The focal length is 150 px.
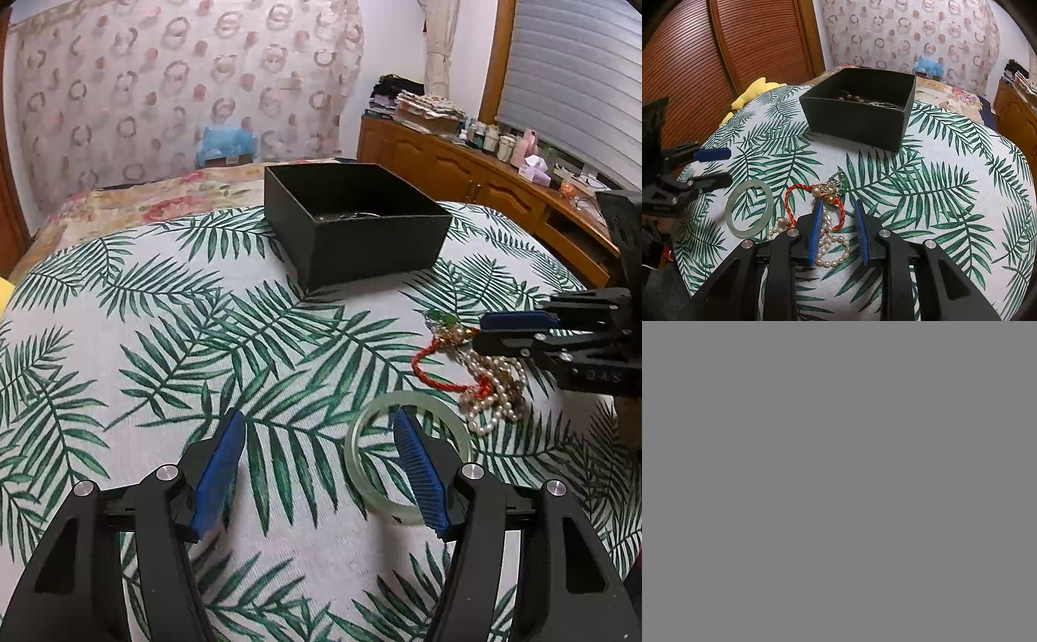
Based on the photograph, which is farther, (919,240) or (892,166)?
(892,166)

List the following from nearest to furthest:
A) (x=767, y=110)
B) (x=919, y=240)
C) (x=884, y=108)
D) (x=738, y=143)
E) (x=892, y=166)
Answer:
(x=919, y=240) → (x=884, y=108) → (x=892, y=166) → (x=738, y=143) → (x=767, y=110)

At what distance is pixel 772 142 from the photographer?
21.8 centimetres

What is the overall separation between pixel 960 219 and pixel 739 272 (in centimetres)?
17.1

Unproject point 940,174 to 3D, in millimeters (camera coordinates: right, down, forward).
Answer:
(111, 8, 138)

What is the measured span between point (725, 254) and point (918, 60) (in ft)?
7.09

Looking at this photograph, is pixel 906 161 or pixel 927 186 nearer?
pixel 927 186

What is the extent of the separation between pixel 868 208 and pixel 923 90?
111.3 cm

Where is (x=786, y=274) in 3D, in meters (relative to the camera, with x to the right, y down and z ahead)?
(-0.022, 0.045, 0.049)

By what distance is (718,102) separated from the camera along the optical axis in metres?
0.65

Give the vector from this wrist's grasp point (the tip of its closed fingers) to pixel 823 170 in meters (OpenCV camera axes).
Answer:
(-0.017, -0.032, 0.038)

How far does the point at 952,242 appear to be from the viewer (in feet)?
0.31

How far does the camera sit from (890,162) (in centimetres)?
16.0

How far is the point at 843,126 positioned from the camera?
17.6cm

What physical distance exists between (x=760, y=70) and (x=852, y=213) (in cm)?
110.1

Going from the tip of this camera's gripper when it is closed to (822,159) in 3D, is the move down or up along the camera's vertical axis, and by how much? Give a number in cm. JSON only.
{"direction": "up", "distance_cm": 4.5}

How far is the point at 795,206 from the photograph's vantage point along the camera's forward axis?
0.14 m

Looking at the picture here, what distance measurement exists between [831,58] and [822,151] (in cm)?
235.7

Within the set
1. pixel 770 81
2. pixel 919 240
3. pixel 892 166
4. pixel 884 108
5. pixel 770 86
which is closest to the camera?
pixel 919 240

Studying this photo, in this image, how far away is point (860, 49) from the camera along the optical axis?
1.60m

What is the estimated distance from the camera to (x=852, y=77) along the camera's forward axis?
0.772ft

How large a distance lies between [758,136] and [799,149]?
10.3 centimetres

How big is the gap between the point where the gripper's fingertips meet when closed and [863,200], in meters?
0.02

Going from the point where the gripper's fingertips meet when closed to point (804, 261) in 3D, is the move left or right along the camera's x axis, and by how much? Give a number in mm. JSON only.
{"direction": "left", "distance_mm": 18}

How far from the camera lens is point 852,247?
0.11 m

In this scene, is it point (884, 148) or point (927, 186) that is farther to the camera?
point (884, 148)

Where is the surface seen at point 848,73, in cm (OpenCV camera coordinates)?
(1.7, -16.5, 23.3)
